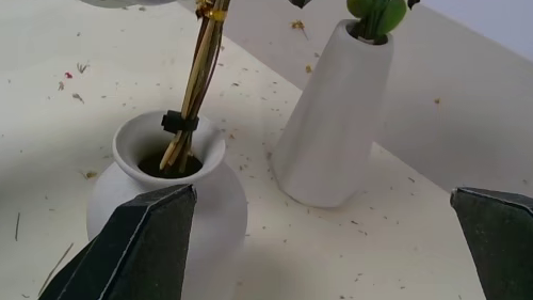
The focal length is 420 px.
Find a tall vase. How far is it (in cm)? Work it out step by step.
Pixel: (319, 161)
Edges: (300, 96), (374, 133)
Size in the image = sqrt((374 - 300)^2 + (133 - 96)^2) = 83 px
True size ≈ 6.1 cm
Distance from the camera = focal length * true size / size in the image = 420 * 6.1 / 83 = 30.9 cm
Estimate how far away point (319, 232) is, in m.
0.326
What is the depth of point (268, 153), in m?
0.374
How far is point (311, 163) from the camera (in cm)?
31.7
